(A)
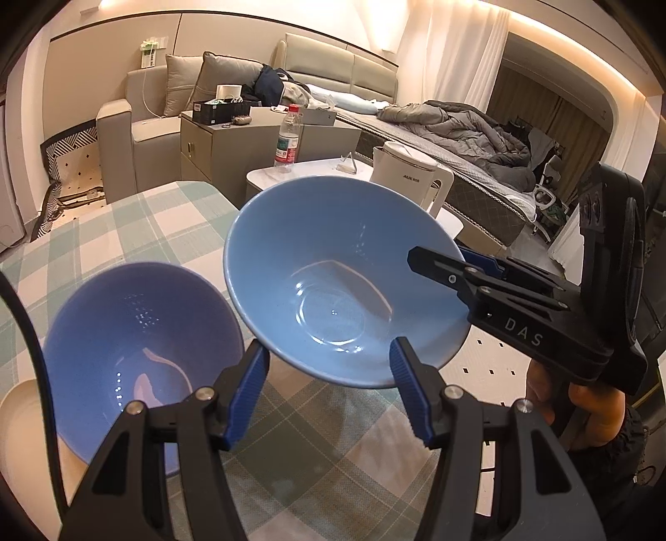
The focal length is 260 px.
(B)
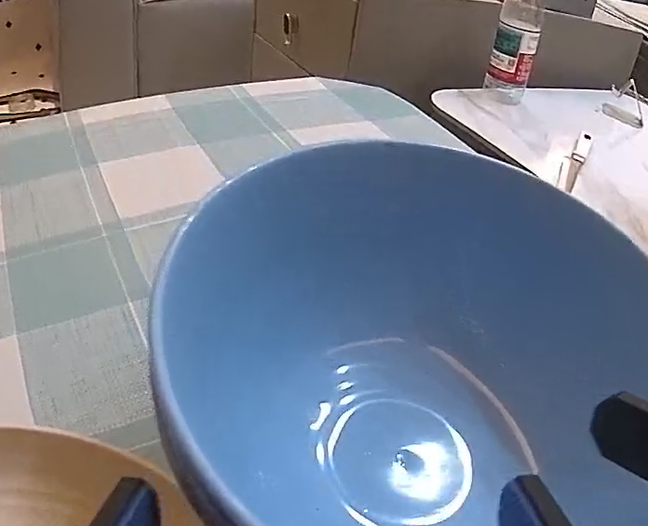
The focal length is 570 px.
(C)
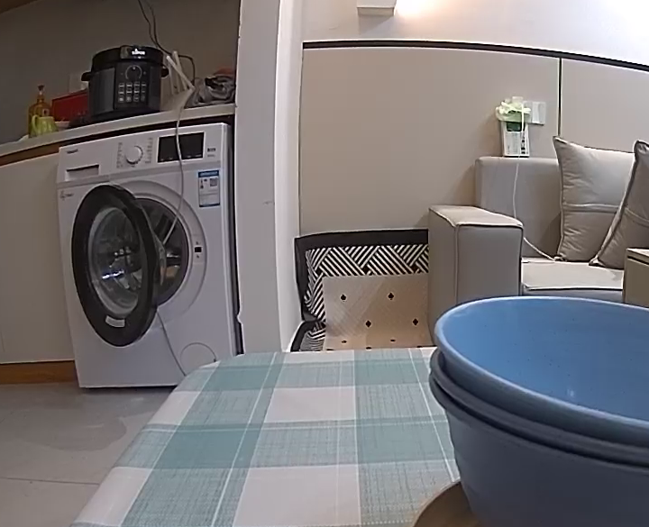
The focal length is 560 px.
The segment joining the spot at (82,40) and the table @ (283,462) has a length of 2453 mm.
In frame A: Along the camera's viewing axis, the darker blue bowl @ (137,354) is 177 mm out.
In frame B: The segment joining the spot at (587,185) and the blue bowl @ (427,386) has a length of 550 mm.
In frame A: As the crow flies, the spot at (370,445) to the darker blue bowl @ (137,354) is 234 mm.
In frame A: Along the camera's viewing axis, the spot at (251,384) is 91 mm out.
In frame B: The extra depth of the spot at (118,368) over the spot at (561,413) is 56 mm.
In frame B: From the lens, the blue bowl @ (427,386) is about 211 mm away.
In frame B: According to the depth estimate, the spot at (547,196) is 202 mm from the camera.
